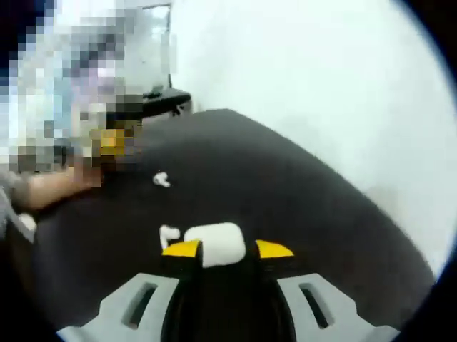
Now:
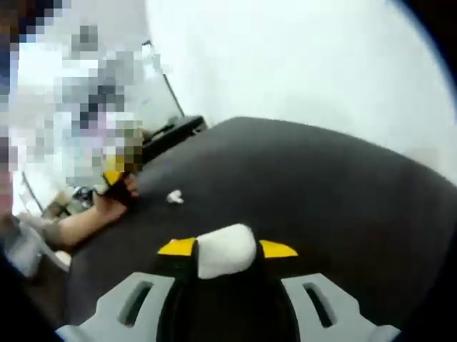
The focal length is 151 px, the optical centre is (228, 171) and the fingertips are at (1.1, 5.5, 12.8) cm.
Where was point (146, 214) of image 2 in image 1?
[125, 191]
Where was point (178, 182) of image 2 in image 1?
[165, 164]
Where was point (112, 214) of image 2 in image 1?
[90, 181]
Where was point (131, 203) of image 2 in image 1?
[112, 174]
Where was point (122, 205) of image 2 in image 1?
[101, 173]
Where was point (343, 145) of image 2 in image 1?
[321, 169]
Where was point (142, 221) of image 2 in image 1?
[121, 198]
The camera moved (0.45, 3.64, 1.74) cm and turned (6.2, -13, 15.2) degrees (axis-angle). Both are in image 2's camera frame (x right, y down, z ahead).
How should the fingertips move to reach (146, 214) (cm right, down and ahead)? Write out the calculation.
Match in image 1: (125, 191)
Lens distortion: too large to triangulate
Estimated depth ≈ 22.2 cm
Right of the camera ≈ -14.1 cm
Down from the camera ≈ 7.4 cm
Offset = (right, down, depth) - fingertips = (-14.1, 7.4, 22.2) - (1.1, 5.5, 12.8) = (-15.2, 1.9, 9.4) cm
Between the fingers? no
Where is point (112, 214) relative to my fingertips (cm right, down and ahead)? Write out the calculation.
Match in image 1: (90, 181)
Lens distortion: too large to triangulate
Estimated depth ≈ 23.0 cm
Right of the camera ≈ -23.6 cm
Down from the camera ≈ 8.6 cm
Offset = (right, down, depth) - fingertips = (-23.6, 8.6, 23.0) - (1.1, 5.5, 12.8) = (-24.7, 3.1, 10.2) cm
Between the fingers? no
